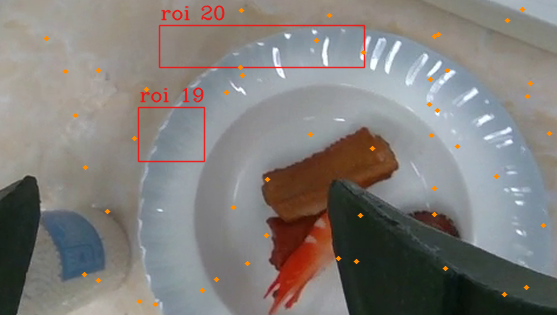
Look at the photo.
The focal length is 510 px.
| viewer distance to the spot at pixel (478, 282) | 8 cm |
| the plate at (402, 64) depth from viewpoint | 28 cm |
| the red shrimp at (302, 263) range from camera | 28 cm |
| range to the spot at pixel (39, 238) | 23 cm |
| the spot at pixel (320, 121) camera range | 31 cm |
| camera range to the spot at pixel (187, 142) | 29 cm |
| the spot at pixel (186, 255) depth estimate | 29 cm |
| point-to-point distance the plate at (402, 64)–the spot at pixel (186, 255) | 16 cm |
